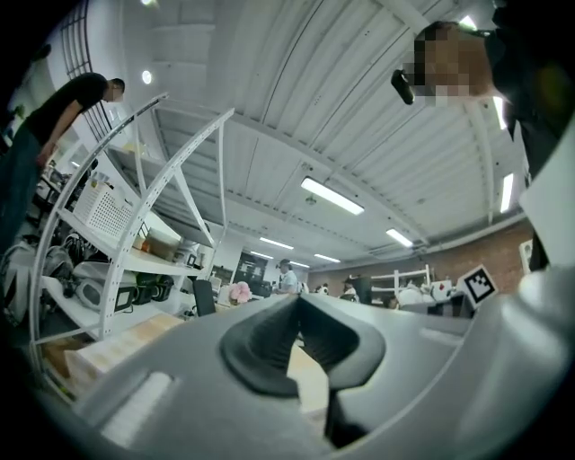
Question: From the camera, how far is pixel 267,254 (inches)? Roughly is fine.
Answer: ~213 inches

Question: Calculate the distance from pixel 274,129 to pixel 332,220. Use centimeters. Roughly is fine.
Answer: ~253 centimeters

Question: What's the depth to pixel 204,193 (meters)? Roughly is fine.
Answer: ~1.40 meters

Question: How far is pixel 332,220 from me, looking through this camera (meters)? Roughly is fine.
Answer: ~3.47 meters

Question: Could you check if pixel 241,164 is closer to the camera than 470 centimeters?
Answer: yes

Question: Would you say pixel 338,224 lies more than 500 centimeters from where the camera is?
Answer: no

